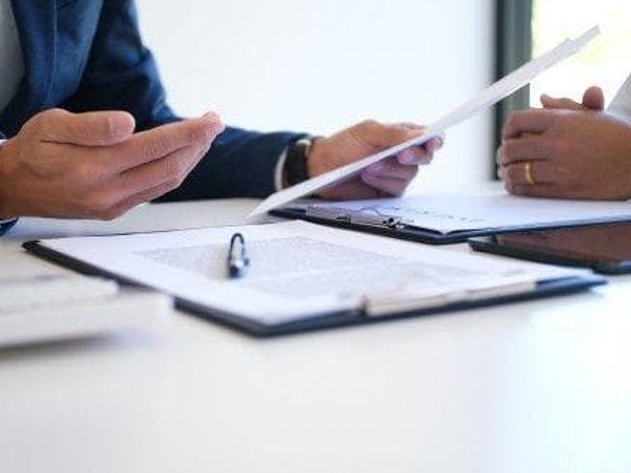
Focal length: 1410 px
**Along whichever side is longest, how long is the clipboard located at (326,318)?**
roughly 325 mm

**Which lies at the greater depth: the black clipboard clip located at (359,217) or the clipboard located at (326,318)?**
the black clipboard clip

